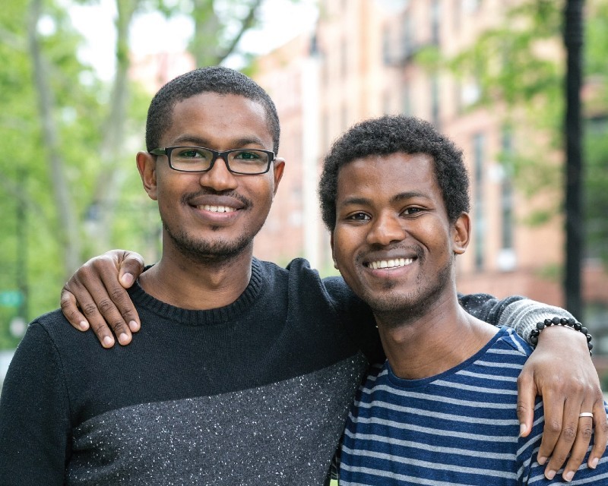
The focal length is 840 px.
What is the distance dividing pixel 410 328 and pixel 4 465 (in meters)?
1.35

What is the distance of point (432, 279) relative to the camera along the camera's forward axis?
275cm

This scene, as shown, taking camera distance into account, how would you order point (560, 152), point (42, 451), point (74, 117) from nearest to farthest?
point (42, 451) → point (74, 117) → point (560, 152)

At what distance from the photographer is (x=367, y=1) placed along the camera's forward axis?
39250mm

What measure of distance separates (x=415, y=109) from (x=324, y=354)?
1305 inches

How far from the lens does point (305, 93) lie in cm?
4344

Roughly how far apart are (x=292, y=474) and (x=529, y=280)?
90.0 ft

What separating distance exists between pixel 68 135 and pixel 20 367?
37.9 ft

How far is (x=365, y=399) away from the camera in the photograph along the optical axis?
9.61ft

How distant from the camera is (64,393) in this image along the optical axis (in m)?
2.60

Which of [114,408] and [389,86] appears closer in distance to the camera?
[114,408]

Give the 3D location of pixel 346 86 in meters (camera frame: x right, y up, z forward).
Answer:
(2.10, 7.66, 40.91)

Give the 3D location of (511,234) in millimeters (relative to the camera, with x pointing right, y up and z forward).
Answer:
(7407, 313, 29969)

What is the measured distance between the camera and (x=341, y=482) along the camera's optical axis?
2816 millimetres

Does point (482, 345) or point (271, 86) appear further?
point (271, 86)

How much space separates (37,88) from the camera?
36.0 feet

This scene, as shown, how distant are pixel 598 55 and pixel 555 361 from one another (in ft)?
51.2

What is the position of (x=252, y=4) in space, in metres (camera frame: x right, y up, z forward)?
(-0.65, 3.01, 10.56)

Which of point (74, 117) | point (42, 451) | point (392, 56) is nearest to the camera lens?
point (42, 451)

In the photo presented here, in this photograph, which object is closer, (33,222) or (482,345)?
(482,345)

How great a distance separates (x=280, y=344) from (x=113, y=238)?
708 inches

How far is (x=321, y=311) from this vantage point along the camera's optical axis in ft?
10.3

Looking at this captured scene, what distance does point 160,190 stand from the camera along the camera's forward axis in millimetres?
2904
